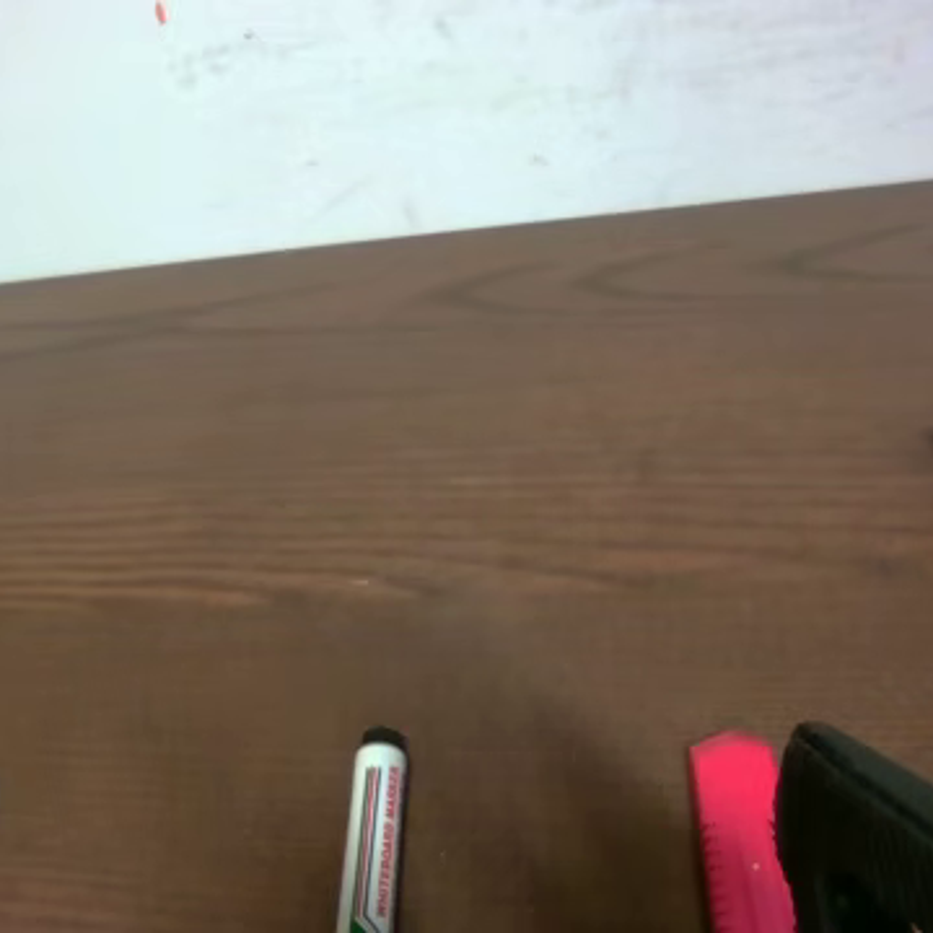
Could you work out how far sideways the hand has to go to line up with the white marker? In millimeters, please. 3 mm right.
